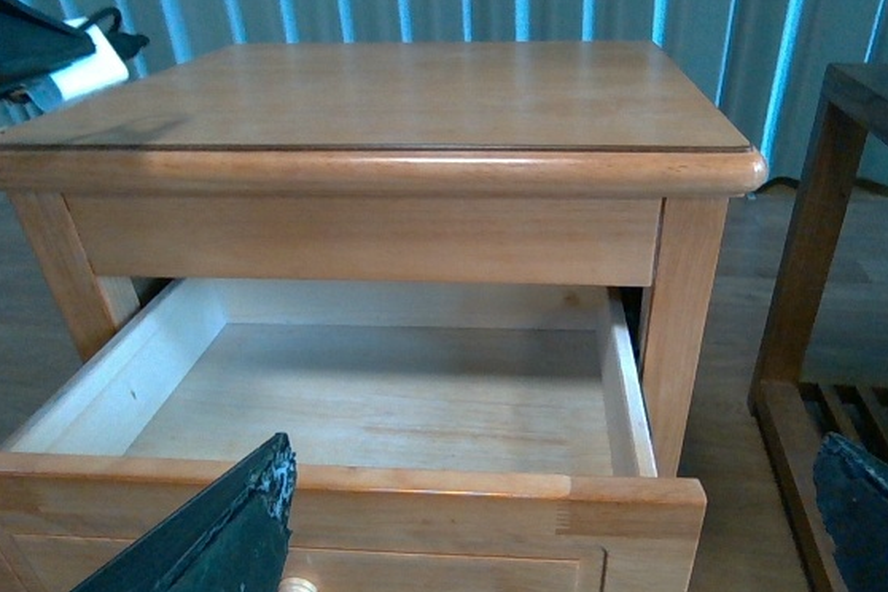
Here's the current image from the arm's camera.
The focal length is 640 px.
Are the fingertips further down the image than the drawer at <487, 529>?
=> no
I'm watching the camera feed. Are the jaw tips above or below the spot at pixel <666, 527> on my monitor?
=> above
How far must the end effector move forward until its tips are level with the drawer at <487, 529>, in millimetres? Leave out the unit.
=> 112
